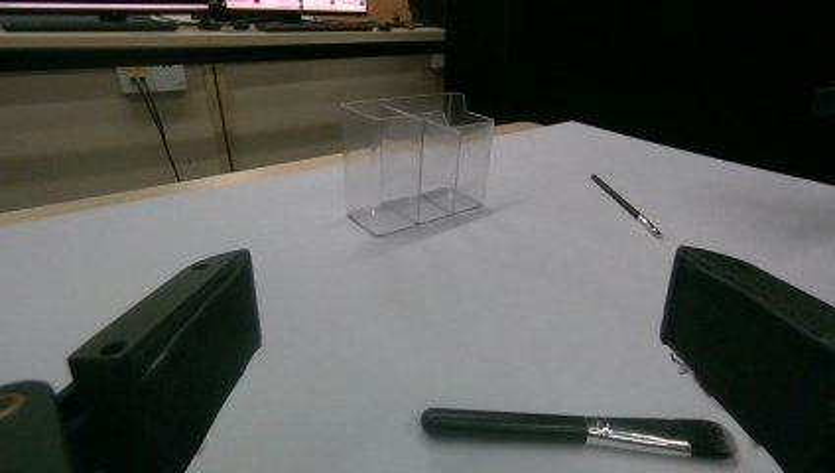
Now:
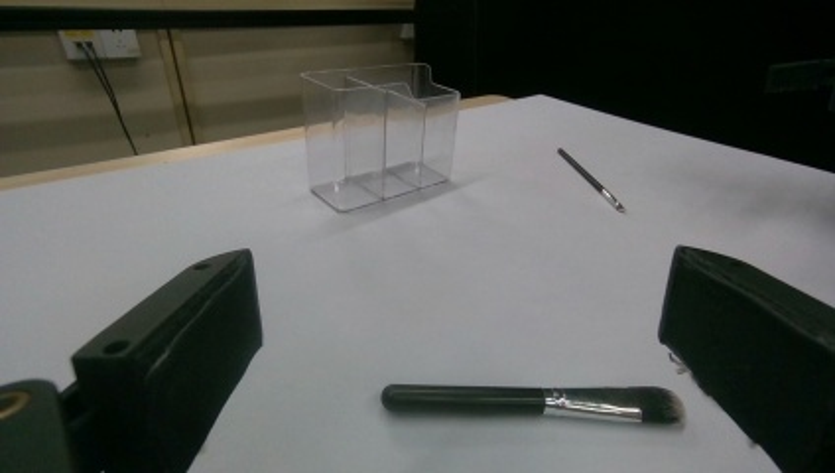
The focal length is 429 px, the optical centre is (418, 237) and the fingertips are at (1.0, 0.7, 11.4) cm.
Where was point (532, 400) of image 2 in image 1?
[573, 428]
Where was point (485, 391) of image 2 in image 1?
[525, 417]
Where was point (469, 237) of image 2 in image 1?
[504, 262]
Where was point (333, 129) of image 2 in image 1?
[371, 155]
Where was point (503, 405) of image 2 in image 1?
[544, 432]
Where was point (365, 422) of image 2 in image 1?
[404, 446]
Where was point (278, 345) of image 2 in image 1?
[311, 365]
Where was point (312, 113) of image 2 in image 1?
[350, 140]
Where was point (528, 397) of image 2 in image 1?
[570, 425]
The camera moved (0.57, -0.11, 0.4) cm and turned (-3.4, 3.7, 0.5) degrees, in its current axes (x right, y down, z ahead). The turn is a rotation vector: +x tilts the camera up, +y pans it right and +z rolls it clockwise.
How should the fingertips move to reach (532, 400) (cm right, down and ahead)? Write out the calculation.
In image 1: (573, 428)
Lens distortion: small
Corrected for the turn = (573, 428) rotated by (3.4, -3.7, -0.5) degrees = (541, 394)
Parallax in x = 541 - 532 = 9 px, too small to triangulate
Estimated depth ≈ 19.9 cm
Right of the camera = (x - centre x) · depth / focal length = (532 - 418) · 19.9 / 429 = 5.3 cm
Down from the camera = (y - centre y) · depth / focal length = (400 - 237) · 19.9 / 429 = 7.6 cm
Offset = (right, down, depth) - fingertips = (5.3, 7.6, 19.9) - (1.0, 0.7, 11.4) = (4.3, 6.9, 8.5) cm
Between the fingers? no
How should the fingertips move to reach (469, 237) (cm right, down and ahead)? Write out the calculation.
In image 1: (504, 262)
Lens distortion: small
Corrected for the turn = (504, 262) rotated by (3.4, -3.7, -0.5) degrees = (475, 236)
Parallax in x = 475 - 469 = 6 px, too small to triangulate
Estimated depth ≈ 33.4 cm
Right of the camera = (x - centre x) · depth / focal length = (469 - 418) · 33.4 / 429 = 4.0 cm
Down from the camera = (y - centre y) · depth / focal length = (237 - 237) · 33.4 / 429 = 0.0 cm
Offset = (right, down, depth) - fingertips = (4.0, 0.0, 33.4) - (1.0, 0.7, 11.4) = (3.0, -0.7, 22.0) cm
Between the fingers? no
